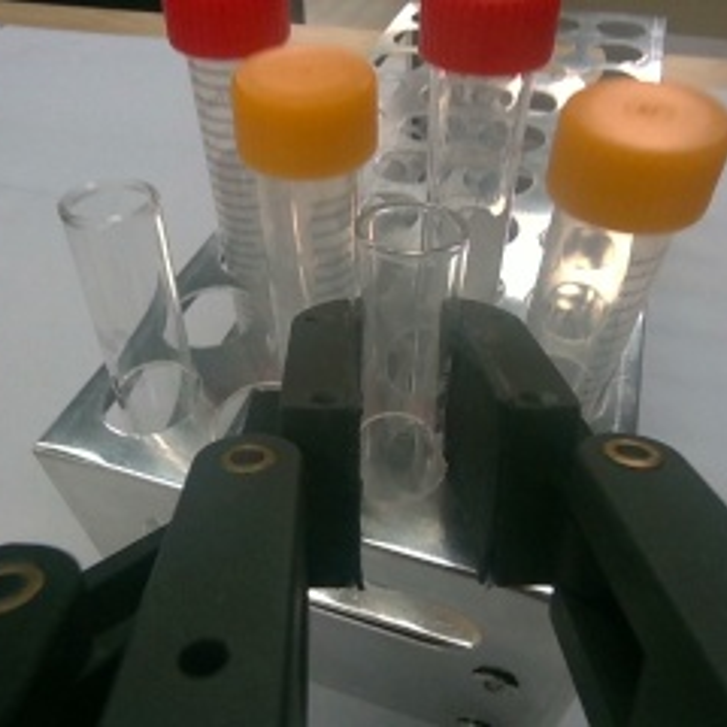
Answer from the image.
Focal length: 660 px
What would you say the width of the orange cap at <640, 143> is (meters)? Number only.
0.019
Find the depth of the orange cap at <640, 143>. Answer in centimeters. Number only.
7.5
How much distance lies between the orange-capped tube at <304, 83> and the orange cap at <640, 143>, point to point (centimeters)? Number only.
4.4
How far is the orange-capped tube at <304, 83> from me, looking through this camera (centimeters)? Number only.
8.9
